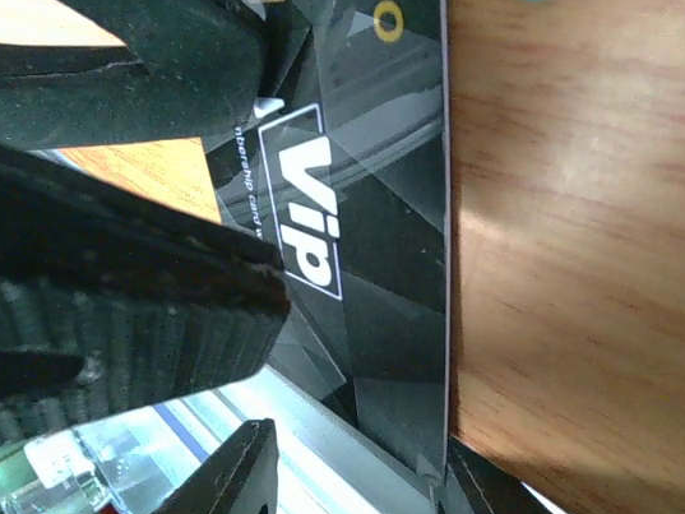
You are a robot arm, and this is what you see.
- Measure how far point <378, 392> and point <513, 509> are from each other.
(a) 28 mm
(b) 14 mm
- (a) 28 mm
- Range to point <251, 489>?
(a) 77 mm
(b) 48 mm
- (a) 77 mm
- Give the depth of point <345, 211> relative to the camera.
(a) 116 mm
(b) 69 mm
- (b) 69 mm
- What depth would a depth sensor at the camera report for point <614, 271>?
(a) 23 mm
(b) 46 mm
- (b) 46 mm
